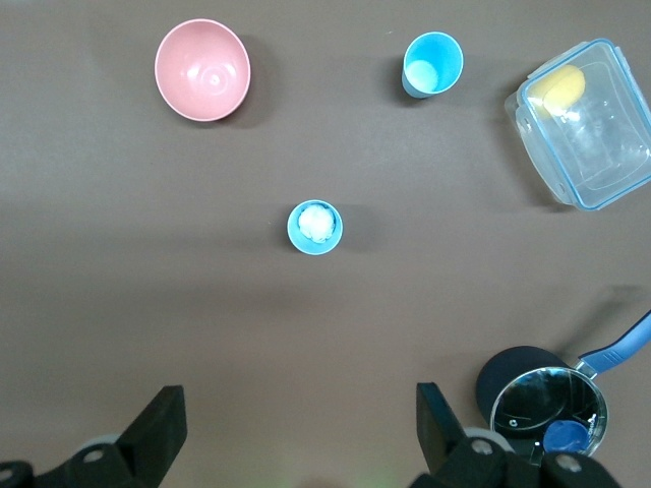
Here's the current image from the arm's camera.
> What is the depth value of pixel [63, 225]? Tell me briefly.
Relative to the camera, pixel [63, 225] sits at a depth of 63.8cm.
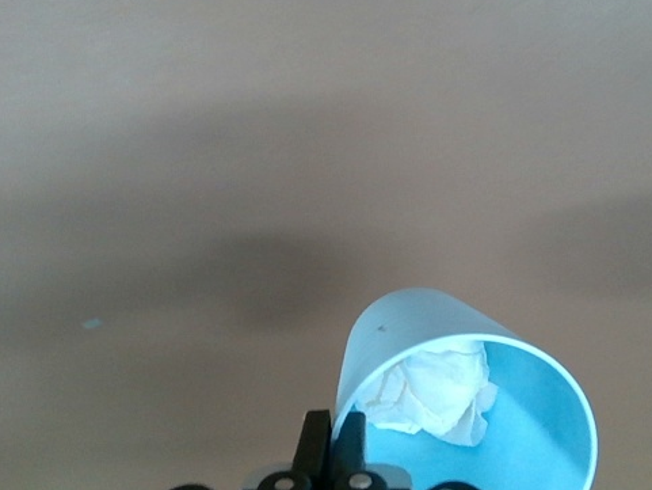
> What is the depth value of pixel [495, 280]? Tell me briefly.
Relative to the camera, pixel [495, 280] sits at a depth of 35.9cm.
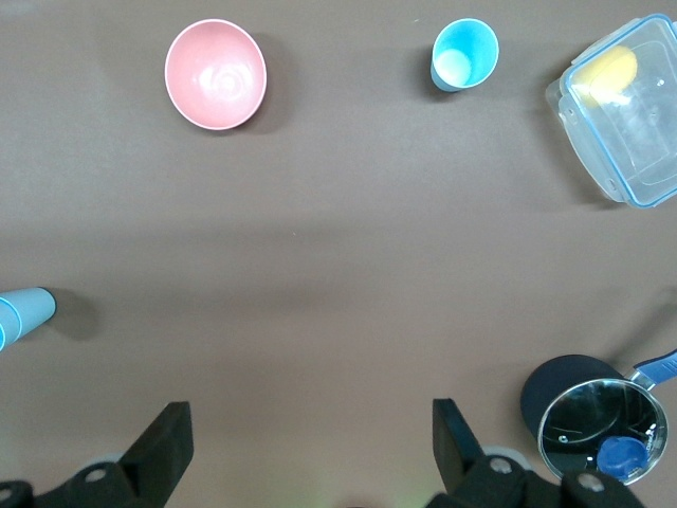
> What is the depth value of pixel [238, 86]? Tell me briefly.
Relative to the camera, pixel [238, 86] sits at a depth of 56.4cm.
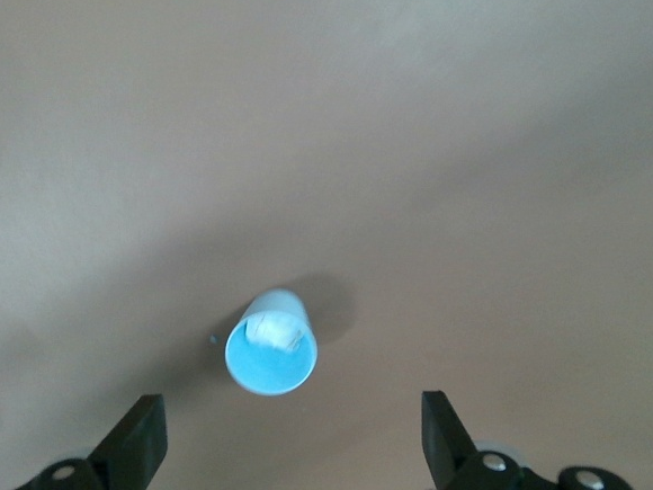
> What is the depth value of pixel [584, 165]? Tell me briefly.
Relative to the camera, pixel [584, 165] sits at a depth of 41.7cm.
